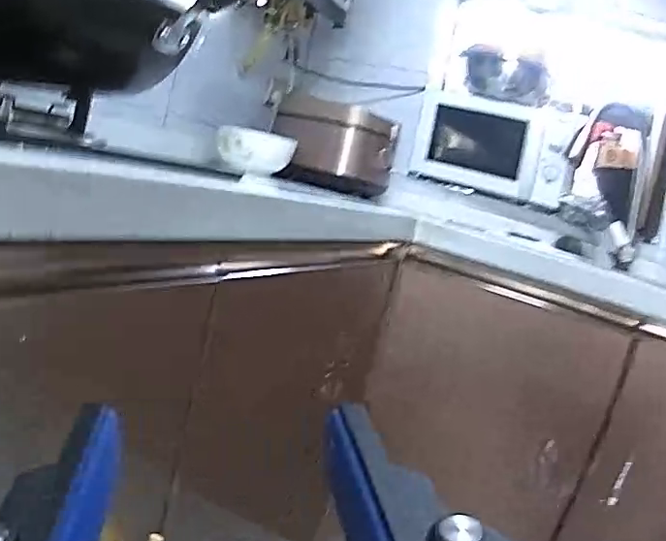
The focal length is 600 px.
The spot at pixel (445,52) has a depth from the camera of 1.58 m.
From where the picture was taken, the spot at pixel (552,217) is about 1.48 m away.
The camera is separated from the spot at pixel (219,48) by 1.34 m.
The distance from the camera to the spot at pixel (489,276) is 1.02 m.
